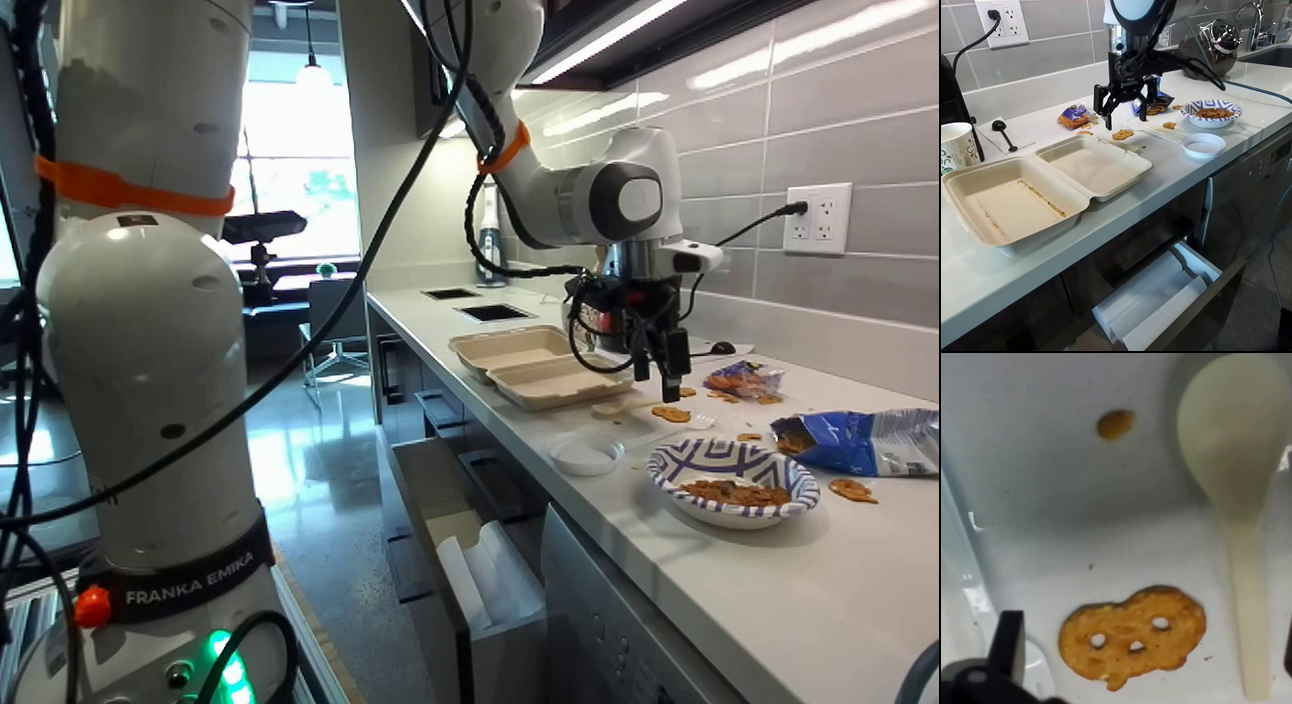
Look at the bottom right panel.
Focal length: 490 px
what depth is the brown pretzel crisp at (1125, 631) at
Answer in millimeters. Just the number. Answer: 202
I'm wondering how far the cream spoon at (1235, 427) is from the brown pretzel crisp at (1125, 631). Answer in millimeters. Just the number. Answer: 88
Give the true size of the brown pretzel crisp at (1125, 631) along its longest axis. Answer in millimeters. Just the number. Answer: 61
